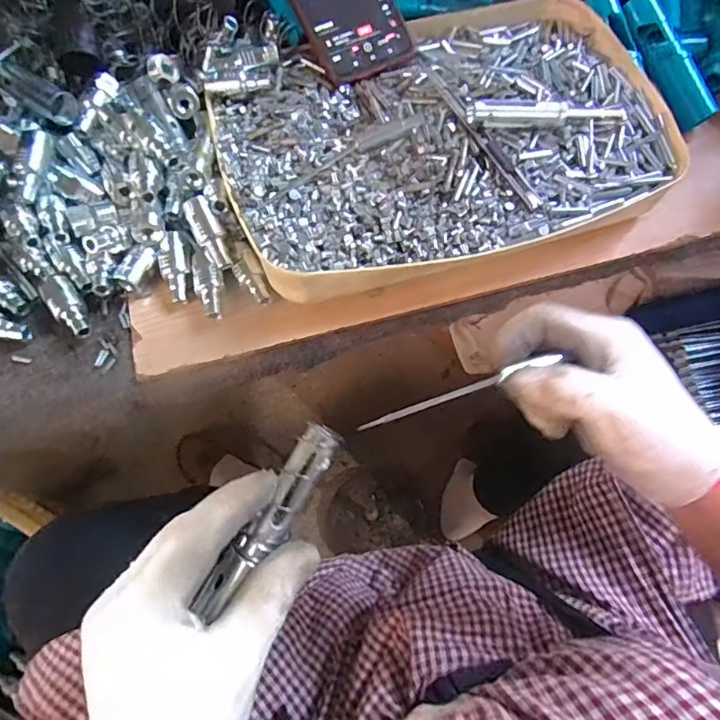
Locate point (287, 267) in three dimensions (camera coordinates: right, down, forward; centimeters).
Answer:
(-4.7, -6.1, 33.1)

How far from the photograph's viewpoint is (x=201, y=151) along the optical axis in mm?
366

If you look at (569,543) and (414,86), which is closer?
(414,86)

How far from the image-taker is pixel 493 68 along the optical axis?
40.7cm

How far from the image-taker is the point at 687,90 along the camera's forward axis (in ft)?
1.388

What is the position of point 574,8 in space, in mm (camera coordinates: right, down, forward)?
(187, -307, 433)

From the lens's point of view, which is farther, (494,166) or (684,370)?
(684,370)

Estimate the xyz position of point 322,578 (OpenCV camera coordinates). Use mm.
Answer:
(-35, 210, 487)

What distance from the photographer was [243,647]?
21.3cm

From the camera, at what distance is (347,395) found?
96.6 cm

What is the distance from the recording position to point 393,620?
0.377 metres

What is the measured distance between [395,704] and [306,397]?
643 mm

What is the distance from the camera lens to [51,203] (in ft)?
1.248

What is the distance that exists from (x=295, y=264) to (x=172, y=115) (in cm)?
17.6

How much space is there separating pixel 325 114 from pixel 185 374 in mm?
220

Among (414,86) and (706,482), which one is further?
(414,86)

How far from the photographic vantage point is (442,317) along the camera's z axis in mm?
380

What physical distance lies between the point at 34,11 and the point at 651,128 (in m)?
0.464

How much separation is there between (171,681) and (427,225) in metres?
0.290

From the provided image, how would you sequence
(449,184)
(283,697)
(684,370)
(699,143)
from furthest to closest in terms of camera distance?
(684,370) → (699,143) → (283,697) → (449,184)

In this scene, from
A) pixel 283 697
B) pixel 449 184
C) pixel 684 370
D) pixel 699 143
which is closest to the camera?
pixel 449 184

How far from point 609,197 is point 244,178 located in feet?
0.873

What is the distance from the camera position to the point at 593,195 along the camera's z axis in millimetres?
370
